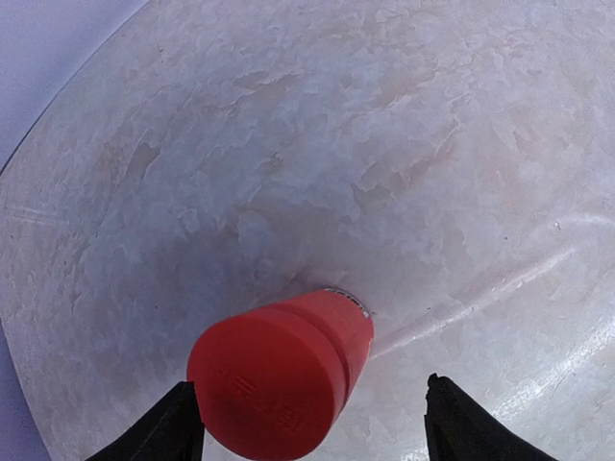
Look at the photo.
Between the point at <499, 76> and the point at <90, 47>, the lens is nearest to the point at <499, 76>.
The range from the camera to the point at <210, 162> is 23.5 cm.
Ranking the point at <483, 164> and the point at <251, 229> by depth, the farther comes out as the point at <251, 229>.
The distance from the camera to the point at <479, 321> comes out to 17.5 cm.
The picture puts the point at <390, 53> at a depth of 20.8 cm.
